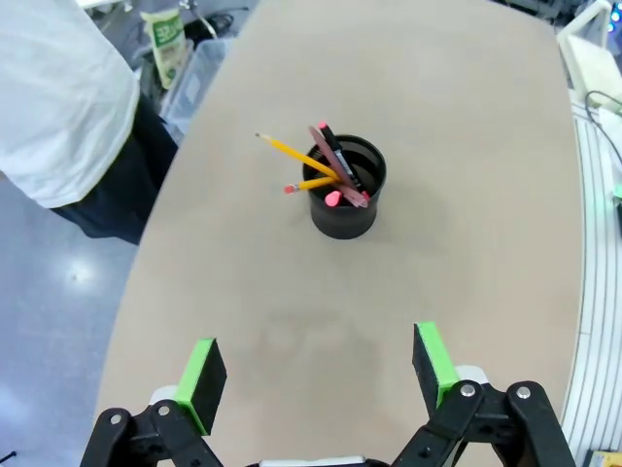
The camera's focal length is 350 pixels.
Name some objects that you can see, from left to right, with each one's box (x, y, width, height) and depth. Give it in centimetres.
green and white bag: [141, 9, 45, 81], 129.8 cm
clear plastic bin: [160, 39, 73, 95], 146.6 cm
yellow pencil: [256, 133, 84, 48], 34.3 cm
yellow pencil: [284, 177, 53, 17], 33.4 cm
black mesh pen cup: [302, 135, 84, 104], 36.9 cm
pink pen: [325, 190, 17, 17], 31.0 cm

